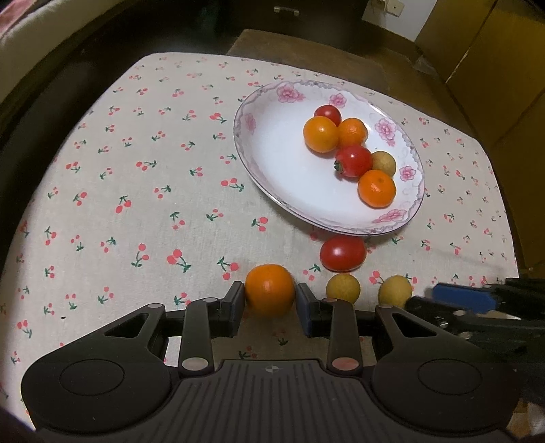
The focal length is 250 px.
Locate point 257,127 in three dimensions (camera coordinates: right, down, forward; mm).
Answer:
(-13, -95, 224)

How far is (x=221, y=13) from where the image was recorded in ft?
2.24

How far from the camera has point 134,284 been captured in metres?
0.16

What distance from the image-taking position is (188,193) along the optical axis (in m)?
0.20

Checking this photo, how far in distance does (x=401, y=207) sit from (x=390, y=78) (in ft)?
3.32

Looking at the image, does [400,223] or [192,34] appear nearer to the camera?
[400,223]

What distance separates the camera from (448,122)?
2.681ft

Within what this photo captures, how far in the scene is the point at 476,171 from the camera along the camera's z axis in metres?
0.29

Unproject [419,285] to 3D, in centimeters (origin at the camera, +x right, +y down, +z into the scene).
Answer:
(13.6, 5.1, 20.4)

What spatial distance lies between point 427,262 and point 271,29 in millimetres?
985

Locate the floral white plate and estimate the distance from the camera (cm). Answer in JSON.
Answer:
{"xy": [273, 177], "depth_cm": 20.8}

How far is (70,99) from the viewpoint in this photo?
20.8cm

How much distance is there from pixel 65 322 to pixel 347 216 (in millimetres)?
245

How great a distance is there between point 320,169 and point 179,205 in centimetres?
12.9

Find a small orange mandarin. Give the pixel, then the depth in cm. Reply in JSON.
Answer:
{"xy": [269, 290], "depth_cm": 14.2}

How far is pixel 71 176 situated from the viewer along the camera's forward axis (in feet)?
0.60

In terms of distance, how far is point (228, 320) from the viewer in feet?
0.34

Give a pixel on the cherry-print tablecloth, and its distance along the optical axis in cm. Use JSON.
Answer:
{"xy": [136, 170], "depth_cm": 19.9}

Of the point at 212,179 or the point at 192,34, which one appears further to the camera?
the point at 192,34

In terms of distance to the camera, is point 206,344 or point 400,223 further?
point 400,223
